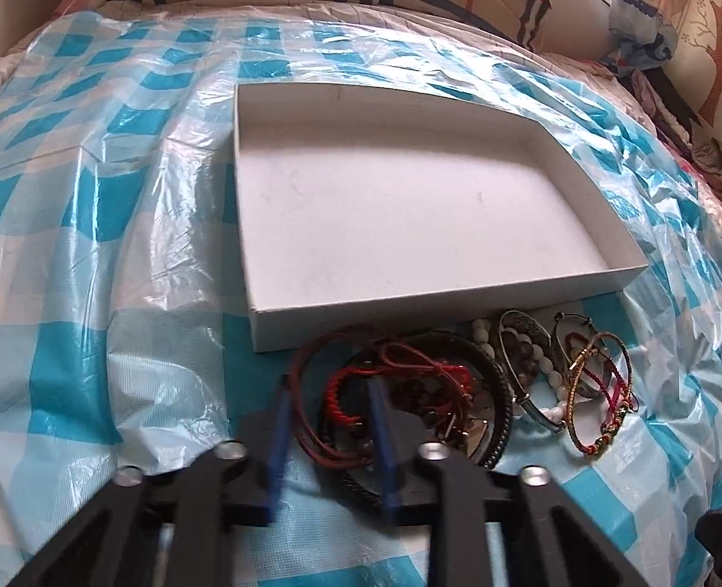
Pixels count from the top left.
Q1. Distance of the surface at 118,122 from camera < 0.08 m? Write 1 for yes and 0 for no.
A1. 0

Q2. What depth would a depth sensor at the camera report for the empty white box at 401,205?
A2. 0.209 m

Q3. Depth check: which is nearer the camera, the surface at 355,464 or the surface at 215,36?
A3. The surface at 355,464

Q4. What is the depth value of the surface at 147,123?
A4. 0.215 m

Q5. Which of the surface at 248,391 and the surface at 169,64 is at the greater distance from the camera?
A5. The surface at 169,64

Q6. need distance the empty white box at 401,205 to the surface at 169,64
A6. 0.362 m

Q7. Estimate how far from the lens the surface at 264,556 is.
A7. 0.076 m

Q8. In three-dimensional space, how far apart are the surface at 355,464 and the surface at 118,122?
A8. 0.290 m

